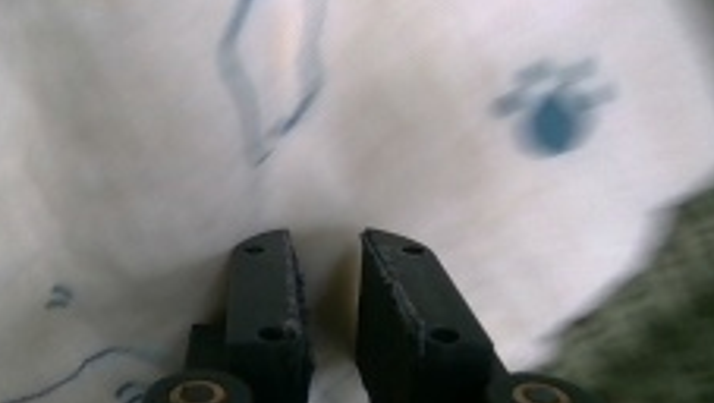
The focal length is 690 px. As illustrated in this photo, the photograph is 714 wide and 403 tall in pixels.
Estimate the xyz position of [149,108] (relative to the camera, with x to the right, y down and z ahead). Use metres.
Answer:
(-0.032, -0.014, 0.103)

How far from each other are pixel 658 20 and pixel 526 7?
0.027 metres

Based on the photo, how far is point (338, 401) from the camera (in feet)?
0.368

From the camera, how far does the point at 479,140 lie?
5.08 inches

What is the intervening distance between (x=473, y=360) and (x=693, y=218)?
9.1 centimetres

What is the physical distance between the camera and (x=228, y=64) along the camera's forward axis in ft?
0.353

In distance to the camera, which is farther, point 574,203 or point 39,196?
point 574,203

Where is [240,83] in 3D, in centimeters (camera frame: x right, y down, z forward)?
(-1.9, -1.9, 10.9)

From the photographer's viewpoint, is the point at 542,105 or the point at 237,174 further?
the point at 542,105

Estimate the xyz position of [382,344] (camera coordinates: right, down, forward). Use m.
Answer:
(0.003, 0.018, 0.088)

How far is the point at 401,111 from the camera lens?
0.123m

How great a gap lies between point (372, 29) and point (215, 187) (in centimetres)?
3.8

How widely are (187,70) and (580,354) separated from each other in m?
0.097

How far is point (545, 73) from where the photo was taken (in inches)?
5.16

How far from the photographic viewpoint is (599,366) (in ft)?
0.483

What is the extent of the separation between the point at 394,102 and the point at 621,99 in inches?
1.79

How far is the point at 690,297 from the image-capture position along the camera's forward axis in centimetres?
15.1

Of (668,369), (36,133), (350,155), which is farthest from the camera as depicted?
(668,369)

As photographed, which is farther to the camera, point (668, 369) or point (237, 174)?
point (668, 369)

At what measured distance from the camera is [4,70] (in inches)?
3.79

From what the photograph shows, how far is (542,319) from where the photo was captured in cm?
14.1

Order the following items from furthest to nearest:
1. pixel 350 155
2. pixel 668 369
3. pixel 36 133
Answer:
pixel 668 369
pixel 350 155
pixel 36 133
